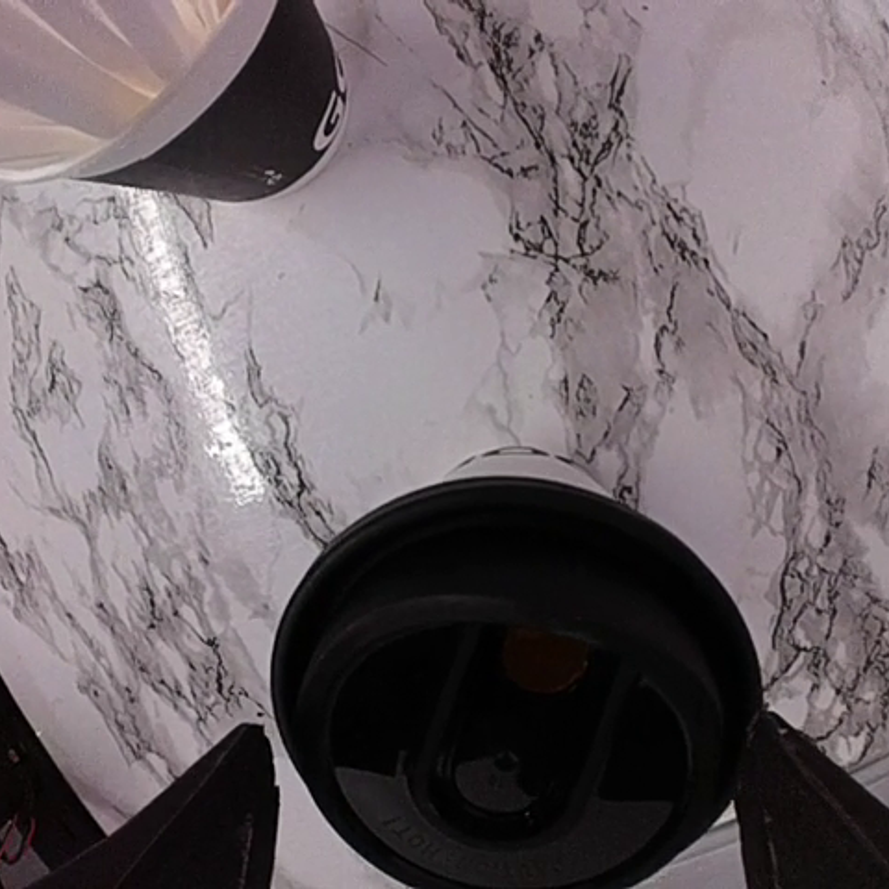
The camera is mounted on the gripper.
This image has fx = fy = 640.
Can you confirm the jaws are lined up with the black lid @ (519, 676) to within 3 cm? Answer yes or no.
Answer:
Yes.
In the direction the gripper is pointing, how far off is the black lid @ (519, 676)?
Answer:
Estimated 7 mm.
